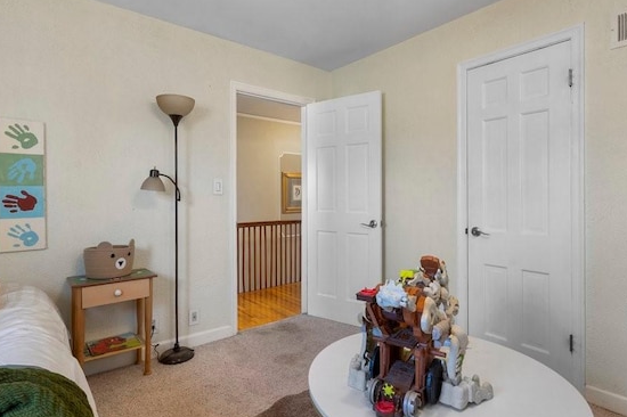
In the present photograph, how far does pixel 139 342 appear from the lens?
2.45 meters

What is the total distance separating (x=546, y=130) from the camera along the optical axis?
7.13 feet

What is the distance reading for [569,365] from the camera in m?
2.13

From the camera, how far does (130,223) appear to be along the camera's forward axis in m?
2.63

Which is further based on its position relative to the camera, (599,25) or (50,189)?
(50,189)

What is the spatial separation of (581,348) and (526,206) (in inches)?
33.6

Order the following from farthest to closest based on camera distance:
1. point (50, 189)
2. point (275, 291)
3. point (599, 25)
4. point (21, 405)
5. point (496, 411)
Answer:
point (275, 291), point (50, 189), point (599, 25), point (496, 411), point (21, 405)

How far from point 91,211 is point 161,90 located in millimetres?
989

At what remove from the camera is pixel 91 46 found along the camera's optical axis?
8.01ft

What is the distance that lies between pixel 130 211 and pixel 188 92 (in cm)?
100

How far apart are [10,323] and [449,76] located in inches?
113

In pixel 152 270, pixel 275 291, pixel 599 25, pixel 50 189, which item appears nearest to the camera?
pixel 599 25

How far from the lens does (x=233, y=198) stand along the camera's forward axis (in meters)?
3.11

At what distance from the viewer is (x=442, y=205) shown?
2.77m

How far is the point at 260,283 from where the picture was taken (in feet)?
16.8

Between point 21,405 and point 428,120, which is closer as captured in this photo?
point 21,405

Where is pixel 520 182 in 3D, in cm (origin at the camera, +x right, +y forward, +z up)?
(132, 231, 16)

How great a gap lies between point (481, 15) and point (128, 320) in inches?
129

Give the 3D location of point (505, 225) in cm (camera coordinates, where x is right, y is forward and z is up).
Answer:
(127, 240, -11)

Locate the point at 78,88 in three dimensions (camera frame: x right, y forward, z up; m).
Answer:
(-1.52, 2.40, 0.78)

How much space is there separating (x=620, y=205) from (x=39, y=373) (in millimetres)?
2551

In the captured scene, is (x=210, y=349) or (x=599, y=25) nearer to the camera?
(x=599, y=25)

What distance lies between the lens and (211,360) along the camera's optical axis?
2665 millimetres
